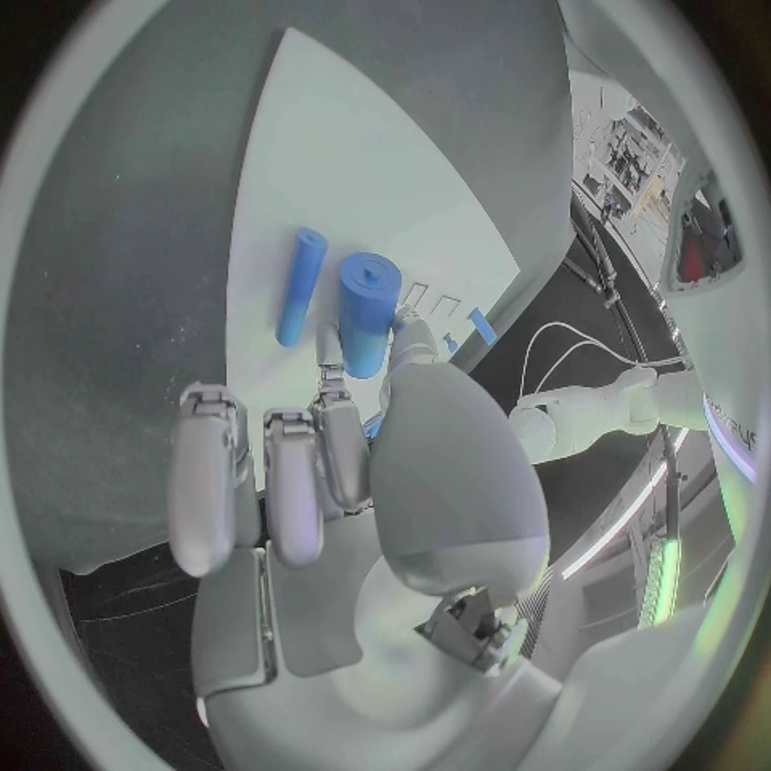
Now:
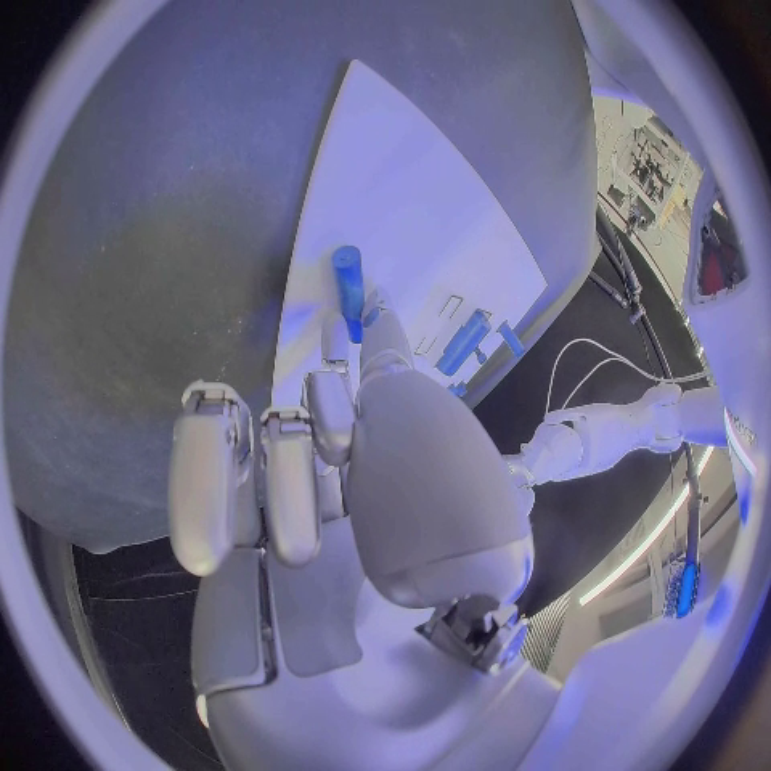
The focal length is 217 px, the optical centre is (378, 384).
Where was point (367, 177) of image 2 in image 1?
[309, 158]
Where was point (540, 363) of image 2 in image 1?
[513, 349]
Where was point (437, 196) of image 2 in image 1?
[395, 176]
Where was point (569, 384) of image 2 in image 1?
[542, 368]
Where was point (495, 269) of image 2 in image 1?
[464, 255]
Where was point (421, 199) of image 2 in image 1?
[376, 180]
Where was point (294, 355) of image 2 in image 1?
[246, 359]
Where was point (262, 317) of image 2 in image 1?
[207, 322]
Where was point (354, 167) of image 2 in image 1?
[293, 148]
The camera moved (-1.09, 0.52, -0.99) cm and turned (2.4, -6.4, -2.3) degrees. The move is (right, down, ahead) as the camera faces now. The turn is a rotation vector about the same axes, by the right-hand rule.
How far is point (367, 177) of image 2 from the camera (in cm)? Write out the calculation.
Same point in image 1: (309, 158)
Lens distortion: too large to triangulate
Depth ≈ 7.8 cm
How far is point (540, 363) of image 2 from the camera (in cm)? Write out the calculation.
Same point in image 1: (513, 349)
Lens distortion: too large to triangulate
Depth ≈ 61.5 cm
